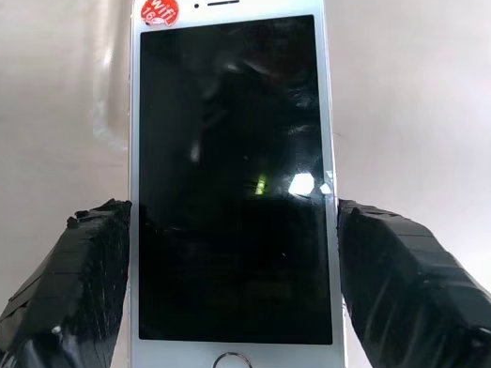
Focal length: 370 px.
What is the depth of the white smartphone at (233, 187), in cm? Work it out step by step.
Actual size ≈ 5.3 cm
Endpoints: (130, 187), (335, 187)
Size in the image = 335 - 130 = 205 px
Distance = focal length * actual size / size in the image = 370 * 5.3 / 205 = 9.6 cm
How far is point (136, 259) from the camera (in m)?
0.097
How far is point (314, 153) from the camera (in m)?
0.095
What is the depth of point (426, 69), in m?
0.135
